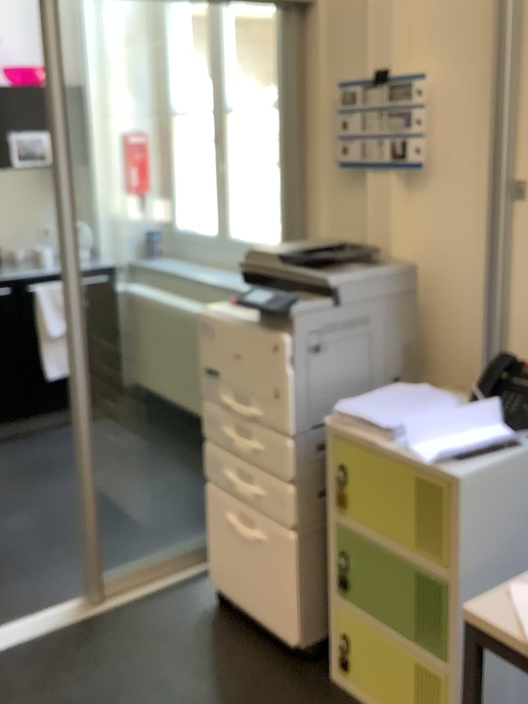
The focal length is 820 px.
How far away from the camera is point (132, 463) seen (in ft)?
13.6

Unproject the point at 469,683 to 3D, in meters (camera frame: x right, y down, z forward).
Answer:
(0.41, 0.67, 1.72)

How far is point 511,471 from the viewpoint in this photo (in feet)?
6.91

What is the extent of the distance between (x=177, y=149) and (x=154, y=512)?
221cm

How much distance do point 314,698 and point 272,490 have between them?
59cm

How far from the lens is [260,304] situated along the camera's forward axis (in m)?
2.44

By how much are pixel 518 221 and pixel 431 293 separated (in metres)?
0.47

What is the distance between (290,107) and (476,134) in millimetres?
859

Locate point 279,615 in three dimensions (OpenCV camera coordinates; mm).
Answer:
(48, 824, 2646)

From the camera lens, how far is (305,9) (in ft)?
9.53

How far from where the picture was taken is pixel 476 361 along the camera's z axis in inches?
99.0

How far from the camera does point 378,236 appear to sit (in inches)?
111

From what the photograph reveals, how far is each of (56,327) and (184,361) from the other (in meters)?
0.74

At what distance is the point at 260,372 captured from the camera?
2.46m

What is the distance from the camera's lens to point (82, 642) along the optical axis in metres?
2.72

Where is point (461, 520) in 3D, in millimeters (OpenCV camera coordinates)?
(471, 401, 2006)

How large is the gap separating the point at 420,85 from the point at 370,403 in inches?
40.8

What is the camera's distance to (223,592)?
2.85 meters
